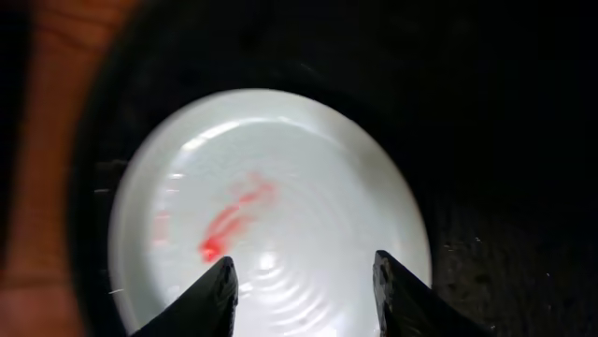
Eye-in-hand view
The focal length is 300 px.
1. Distance from camera to point (279, 81): does it exceed 10 cm?
(A) No (B) Yes
B
2. which one closer to camera, point (55, 18) or point (340, 221)?
(A) point (55, 18) (B) point (340, 221)
B
3. Give me the range from the camera to the red-smeared plate seen at (270, 214).
(A) 18 cm (B) 34 cm
A
4. Give me the depth of point (84, 99).
(A) 15 cm (B) 10 cm (C) 24 cm
C
5. Depth of point (227, 60) from the viewer?
(A) 11 cm (B) 19 cm
B
